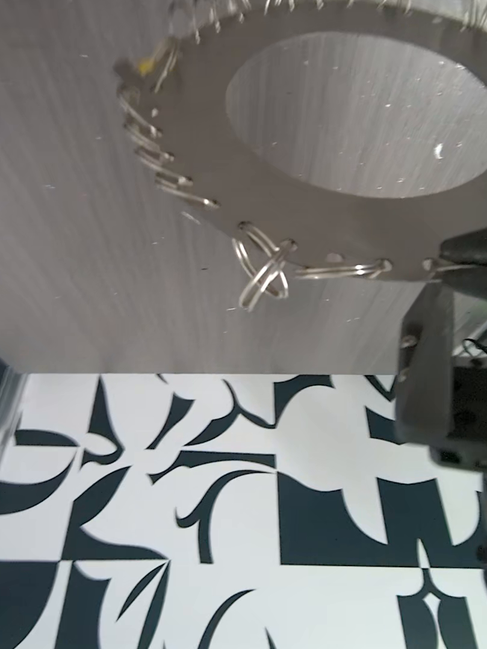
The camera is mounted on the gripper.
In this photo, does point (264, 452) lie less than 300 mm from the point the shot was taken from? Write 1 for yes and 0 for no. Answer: 0
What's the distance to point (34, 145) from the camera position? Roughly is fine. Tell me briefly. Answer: 311 mm from the camera.
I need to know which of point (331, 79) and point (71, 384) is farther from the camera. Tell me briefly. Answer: Point (71, 384) is further away.
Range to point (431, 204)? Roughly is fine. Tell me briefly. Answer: That's 107 mm.
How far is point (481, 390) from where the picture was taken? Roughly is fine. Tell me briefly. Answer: That's 200 mm.
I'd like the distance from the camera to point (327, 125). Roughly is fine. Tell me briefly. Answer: It's about 295 mm away.
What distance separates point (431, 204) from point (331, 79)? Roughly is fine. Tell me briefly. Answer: That's roughly 208 mm.
